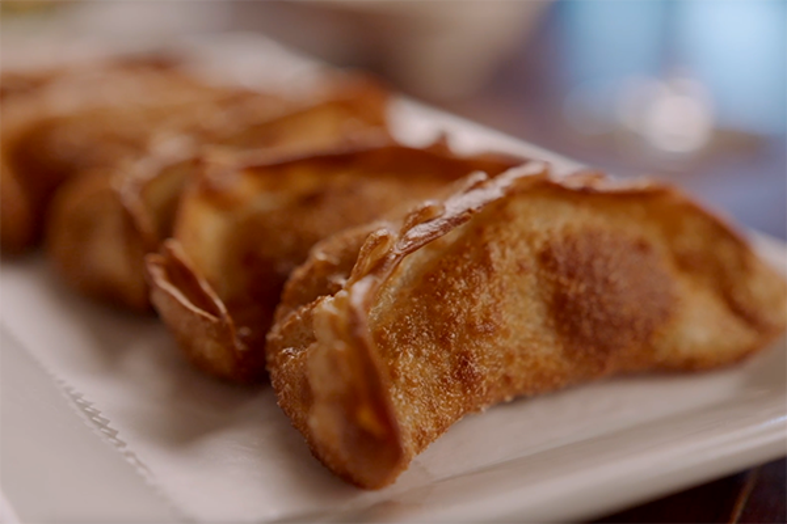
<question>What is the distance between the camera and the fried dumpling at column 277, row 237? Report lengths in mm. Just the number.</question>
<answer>251</answer>
